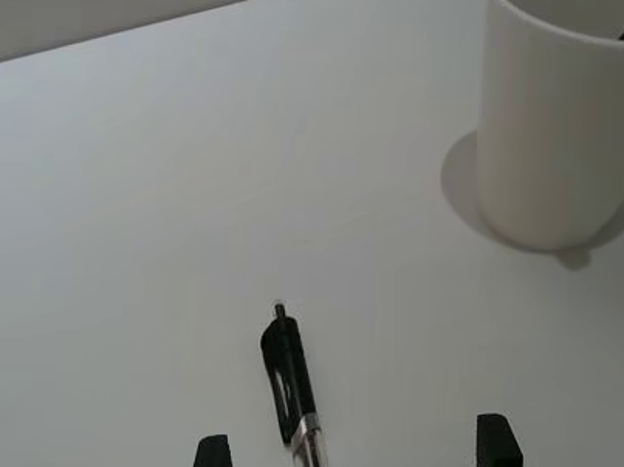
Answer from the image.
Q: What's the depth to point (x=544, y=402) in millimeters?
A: 236 millimetres.
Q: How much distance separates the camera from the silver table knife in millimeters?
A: I can't tell, because I don't see any silver table knife.
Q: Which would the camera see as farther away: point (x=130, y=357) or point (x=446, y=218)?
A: Point (x=446, y=218).
